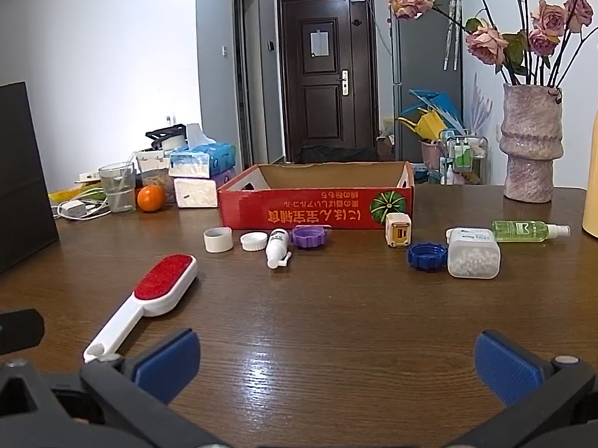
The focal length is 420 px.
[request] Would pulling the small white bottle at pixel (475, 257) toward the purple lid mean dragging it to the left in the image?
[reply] yes
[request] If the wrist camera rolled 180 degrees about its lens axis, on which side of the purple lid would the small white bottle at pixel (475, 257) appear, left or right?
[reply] left
